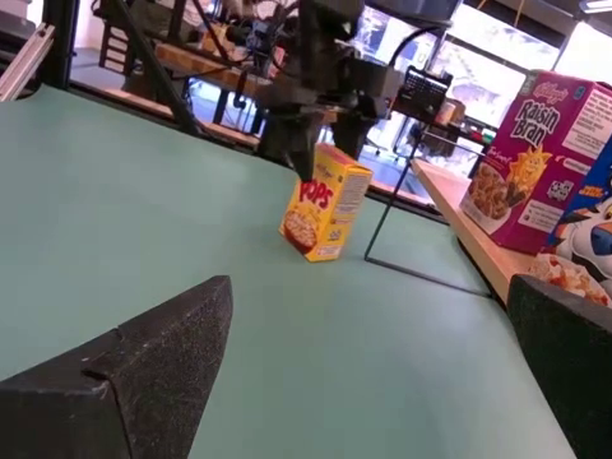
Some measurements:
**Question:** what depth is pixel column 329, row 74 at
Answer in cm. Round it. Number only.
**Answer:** 43

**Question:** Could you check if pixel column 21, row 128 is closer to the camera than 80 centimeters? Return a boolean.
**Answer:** True

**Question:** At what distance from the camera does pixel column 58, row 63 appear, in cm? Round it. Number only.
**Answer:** 51

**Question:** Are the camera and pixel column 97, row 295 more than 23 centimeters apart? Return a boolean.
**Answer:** True

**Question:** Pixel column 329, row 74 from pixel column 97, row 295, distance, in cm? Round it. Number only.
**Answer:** 29

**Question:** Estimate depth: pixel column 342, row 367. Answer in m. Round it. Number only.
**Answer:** 0.35

